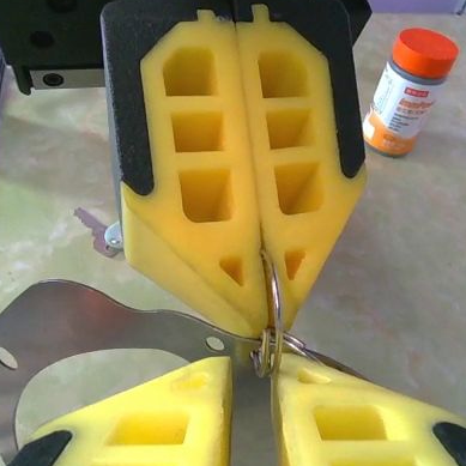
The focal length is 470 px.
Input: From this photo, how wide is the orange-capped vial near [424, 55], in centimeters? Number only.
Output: 5.1
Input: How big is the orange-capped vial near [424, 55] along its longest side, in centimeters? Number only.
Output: 11.6
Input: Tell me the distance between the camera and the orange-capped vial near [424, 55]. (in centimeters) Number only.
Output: 37.5
